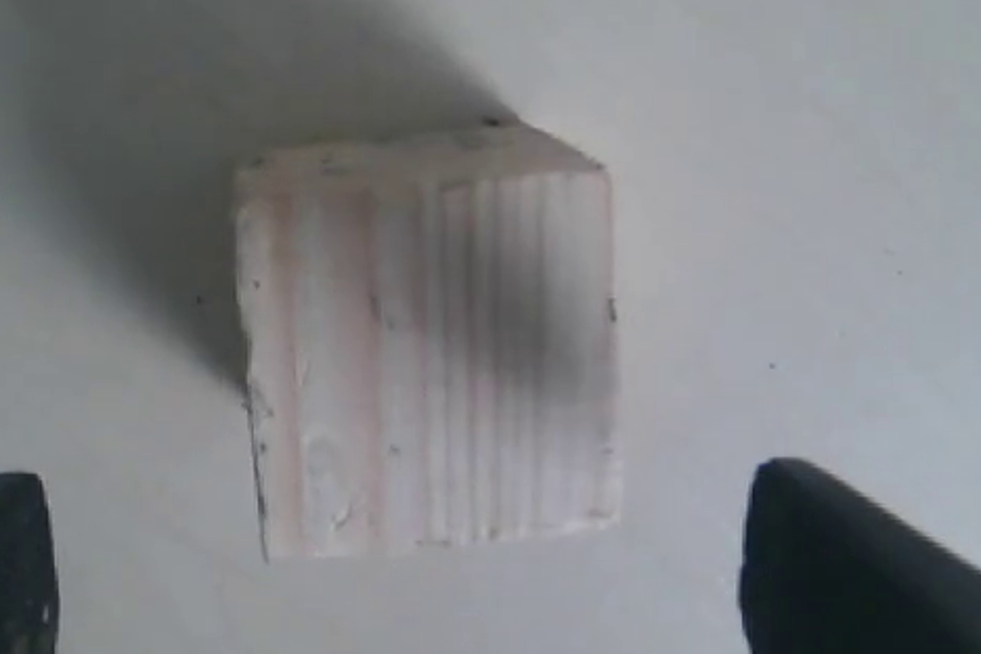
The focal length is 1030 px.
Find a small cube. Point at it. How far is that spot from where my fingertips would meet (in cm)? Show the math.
Where the fingertips would meet: pixel (400, 545), depth ≈ 12.0 cm
Small cube: pixel (424, 279), depth ≈ 13.0 cm
Forward = object depth − fingertip depth = 13.0 − 12.0 = 1.0 cm
Right of the fingertips ≈ 0.3 cm
Down from the fingertips ≈ -3.1 cm
Total distance = √(forward² + right² + down²) = √(1.0² + 0.3² + (-3.1)²) = 3.3 cm
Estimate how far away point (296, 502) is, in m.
0.135
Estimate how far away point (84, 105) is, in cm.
17.1
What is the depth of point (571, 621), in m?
0.112
